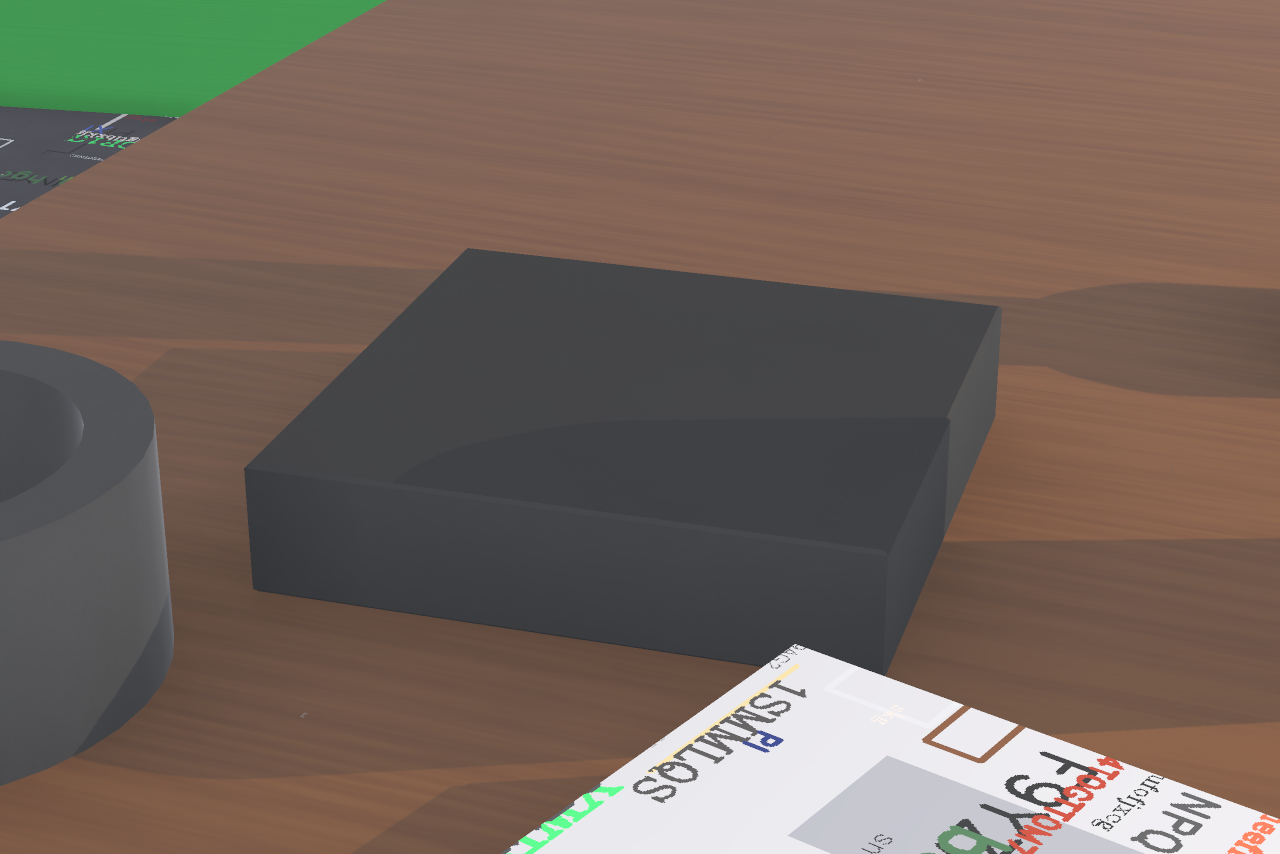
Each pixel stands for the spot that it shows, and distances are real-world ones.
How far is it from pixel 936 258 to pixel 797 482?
0.678 ft

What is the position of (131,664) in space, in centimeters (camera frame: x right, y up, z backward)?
(-9.6, -4.5, -48.1)

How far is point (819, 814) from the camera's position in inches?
16.06

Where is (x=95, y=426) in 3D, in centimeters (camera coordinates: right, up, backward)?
(-10.4, 0.0, -48.8)

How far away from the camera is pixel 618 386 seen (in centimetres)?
55.1

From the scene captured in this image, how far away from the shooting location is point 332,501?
0.513 metres

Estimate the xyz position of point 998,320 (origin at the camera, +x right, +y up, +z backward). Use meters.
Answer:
(0.083, 0.025, -0.589)

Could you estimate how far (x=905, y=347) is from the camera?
570 mm

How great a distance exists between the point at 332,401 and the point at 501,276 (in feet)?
0.259

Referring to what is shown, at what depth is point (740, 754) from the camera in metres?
0.424

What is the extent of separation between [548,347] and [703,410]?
0.048 m

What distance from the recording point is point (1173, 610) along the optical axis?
52.1 cm

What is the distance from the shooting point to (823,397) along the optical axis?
545 mm

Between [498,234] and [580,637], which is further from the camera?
[498,234]

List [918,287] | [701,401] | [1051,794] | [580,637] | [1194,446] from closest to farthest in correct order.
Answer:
[1051,794] < [580,637] < [701,401] < [1194,446] < [918,287]

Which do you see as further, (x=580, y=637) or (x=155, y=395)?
(x=155, y=395)

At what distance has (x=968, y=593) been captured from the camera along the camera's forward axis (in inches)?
20.77

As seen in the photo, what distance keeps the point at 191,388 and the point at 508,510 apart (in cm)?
14.8

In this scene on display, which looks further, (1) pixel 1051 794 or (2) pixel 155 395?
(2) pixel 155 395

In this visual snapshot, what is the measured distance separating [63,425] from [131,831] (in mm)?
95

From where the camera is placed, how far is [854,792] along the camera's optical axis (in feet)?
1.357

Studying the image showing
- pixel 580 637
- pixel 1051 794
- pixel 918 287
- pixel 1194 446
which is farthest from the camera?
pixel 918 287

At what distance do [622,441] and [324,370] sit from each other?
0.131 metres
